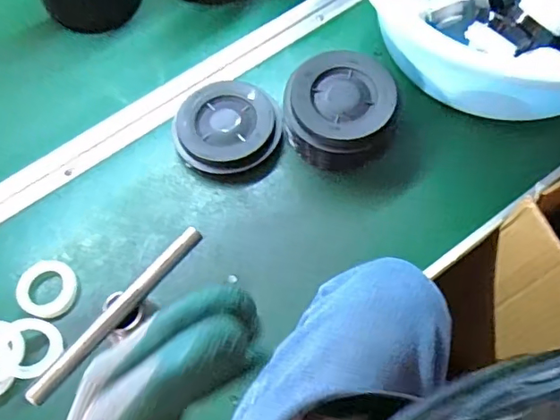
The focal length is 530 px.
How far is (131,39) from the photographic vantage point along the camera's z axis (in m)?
0.741

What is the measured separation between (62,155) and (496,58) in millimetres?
503

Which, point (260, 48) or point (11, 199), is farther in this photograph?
point (260, 48)

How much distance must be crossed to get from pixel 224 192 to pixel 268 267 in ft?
0.317

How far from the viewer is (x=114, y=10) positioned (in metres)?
0.720

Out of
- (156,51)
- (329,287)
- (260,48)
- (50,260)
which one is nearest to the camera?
(329,287)

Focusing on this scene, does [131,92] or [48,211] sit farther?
[131,92]

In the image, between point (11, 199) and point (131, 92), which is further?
point (131, 92)

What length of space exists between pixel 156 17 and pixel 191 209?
0.311m

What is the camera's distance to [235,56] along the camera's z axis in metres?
0.674

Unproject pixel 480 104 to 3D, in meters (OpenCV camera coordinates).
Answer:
(0.221, -0.116, 0.590)

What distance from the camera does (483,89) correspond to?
1.904ft

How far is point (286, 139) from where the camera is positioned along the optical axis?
0.611 metres

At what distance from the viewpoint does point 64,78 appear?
74.1 cm

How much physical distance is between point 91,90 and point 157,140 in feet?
0.614

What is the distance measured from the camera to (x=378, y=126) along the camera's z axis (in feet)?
1.781

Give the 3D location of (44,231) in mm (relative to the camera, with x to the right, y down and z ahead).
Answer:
(-256, 24, 580)

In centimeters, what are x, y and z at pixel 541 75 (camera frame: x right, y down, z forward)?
(27.7, -14.2, 57.0)

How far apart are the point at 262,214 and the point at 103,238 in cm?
17.2

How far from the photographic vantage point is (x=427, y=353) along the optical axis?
0.383m

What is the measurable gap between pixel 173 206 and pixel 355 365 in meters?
0.293

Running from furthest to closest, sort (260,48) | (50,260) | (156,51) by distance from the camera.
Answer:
(156,51), (260,48), (50,260)

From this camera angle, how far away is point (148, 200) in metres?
0.587
